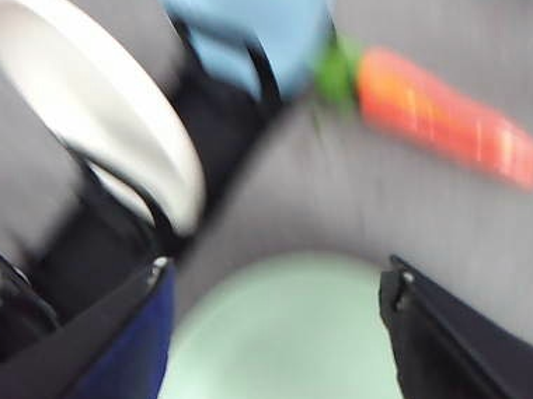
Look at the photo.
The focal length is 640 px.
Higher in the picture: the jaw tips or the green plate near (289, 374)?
the jaw tips

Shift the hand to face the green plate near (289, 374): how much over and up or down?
right 0.6 cm, down 21.4 cm

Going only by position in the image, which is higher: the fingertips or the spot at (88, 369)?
the fingertips

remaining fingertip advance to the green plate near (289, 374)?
22.7 cm

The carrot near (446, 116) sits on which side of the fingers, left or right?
right

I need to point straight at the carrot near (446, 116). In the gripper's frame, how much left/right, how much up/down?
right 12.5 cm, down 7.1 cm

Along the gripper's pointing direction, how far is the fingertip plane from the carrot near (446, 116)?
34.0 cm

